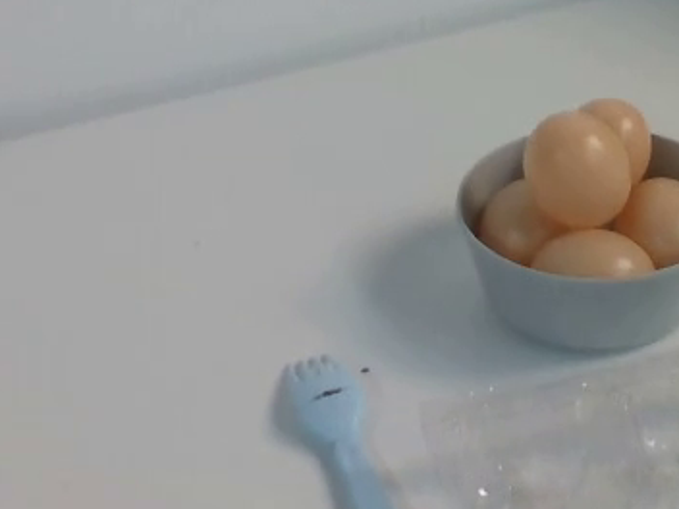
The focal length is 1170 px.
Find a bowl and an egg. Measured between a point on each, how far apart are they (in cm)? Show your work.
Bowl: at (579, 313), depth ≈ 46.5 cm
Egg: at (575, 162), depth ≈ 48.7 cm
Difference across the image ≈ 5.9 cm
Depth difference = 48.7 − 46.5 = 2.2 cm
Distance = √(difference across the image² + depth difference²) = √(5.9² + 2.2²) = 6.3 cm
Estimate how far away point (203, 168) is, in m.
0.644
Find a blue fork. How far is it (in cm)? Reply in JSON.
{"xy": [326, 398], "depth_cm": 45.2}
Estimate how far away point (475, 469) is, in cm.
42.4
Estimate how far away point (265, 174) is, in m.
0.632
